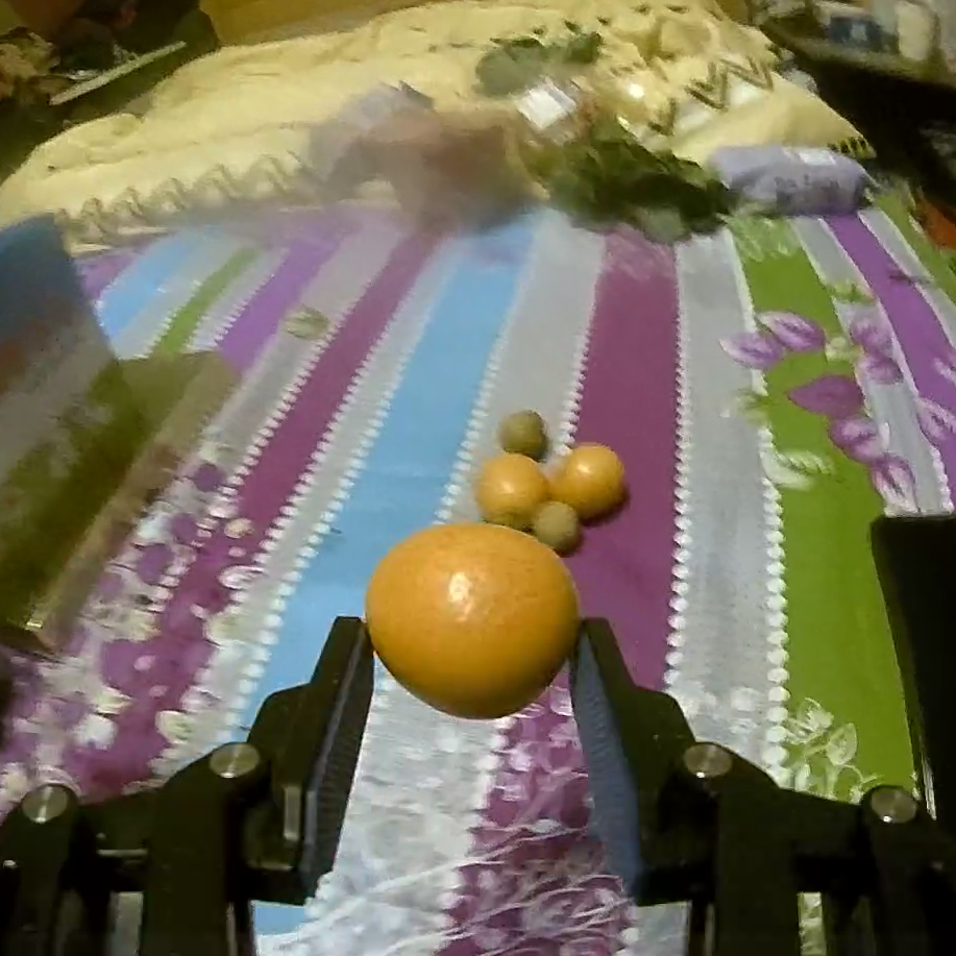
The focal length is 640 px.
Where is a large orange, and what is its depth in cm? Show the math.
Position in the image: (473, 616)
Endpoints: (385, 557), (556, 670)
Size in pixels = √((556 − 385)² + (670 − 557)²) = 205 px
Physical size ≈ 3.7 cm
Distance from the camera = focal length × physical size ÷ size in pixels = 640 × 3.7 ÷ 205 = 11.6 cm
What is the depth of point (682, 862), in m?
0.07
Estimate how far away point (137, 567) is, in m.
0.32
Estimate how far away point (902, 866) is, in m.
0.05
